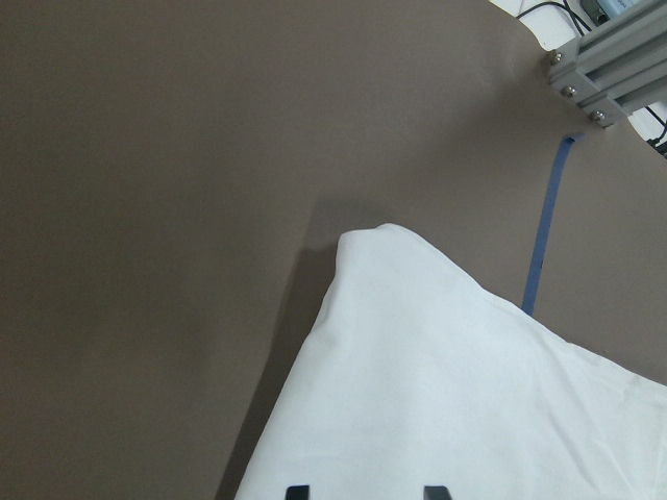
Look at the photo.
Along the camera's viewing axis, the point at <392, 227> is 258 millimetres out.
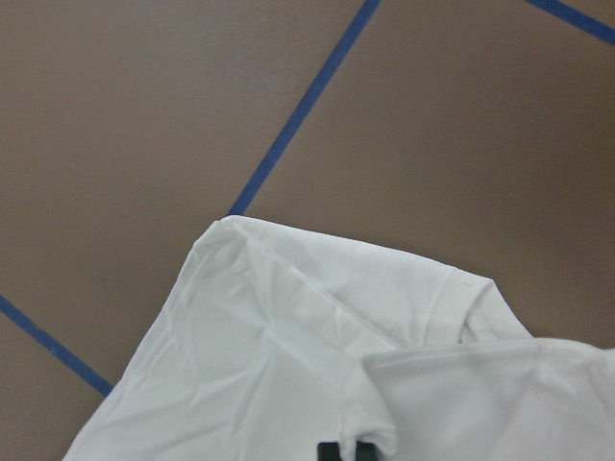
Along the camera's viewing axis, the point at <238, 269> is 308 millimetres out.
